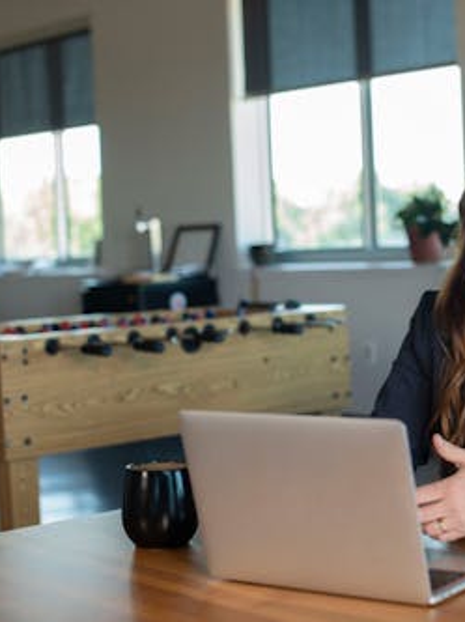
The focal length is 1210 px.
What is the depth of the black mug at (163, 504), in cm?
146.1
